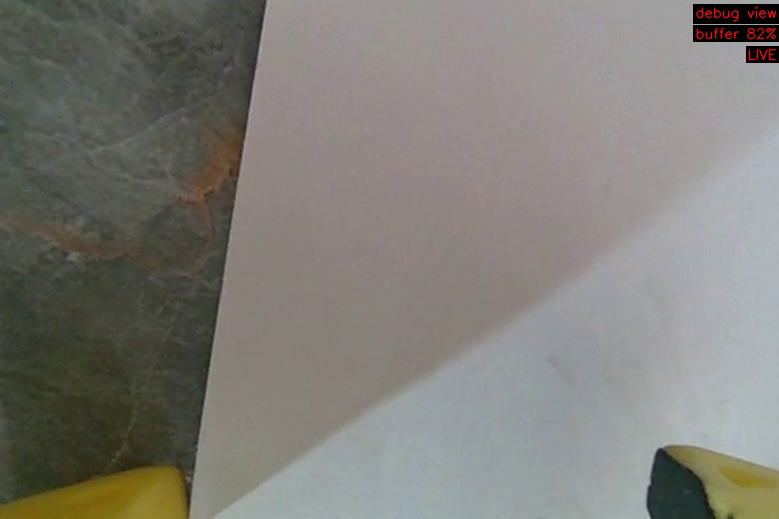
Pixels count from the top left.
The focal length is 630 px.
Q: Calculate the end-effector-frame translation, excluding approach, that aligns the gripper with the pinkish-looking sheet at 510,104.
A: Right: 1.3cm and up: 5.1cm
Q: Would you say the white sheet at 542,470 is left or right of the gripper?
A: Right
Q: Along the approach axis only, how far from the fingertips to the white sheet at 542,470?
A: 1.1cm
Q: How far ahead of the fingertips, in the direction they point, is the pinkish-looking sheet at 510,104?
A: 2.1cm
